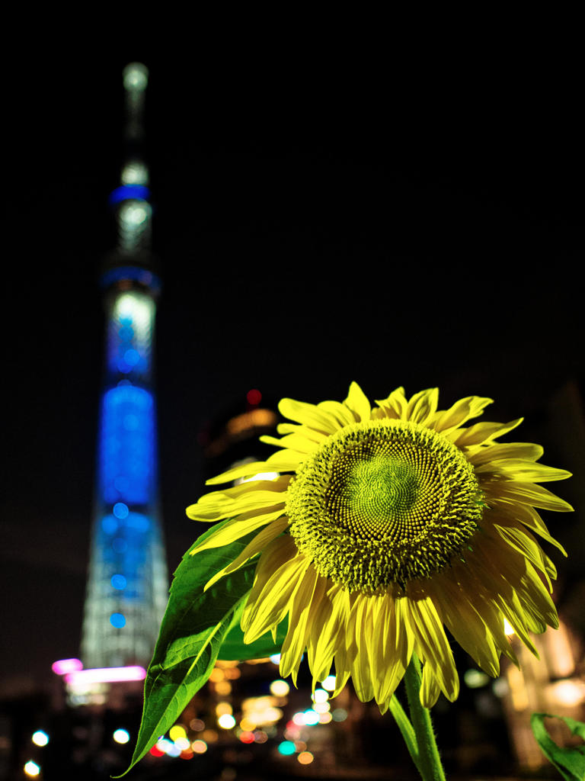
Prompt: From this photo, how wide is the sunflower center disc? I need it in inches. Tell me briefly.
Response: 4 in

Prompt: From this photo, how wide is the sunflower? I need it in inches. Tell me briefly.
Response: 7 in

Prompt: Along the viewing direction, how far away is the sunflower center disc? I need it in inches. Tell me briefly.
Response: Close to 18 in.

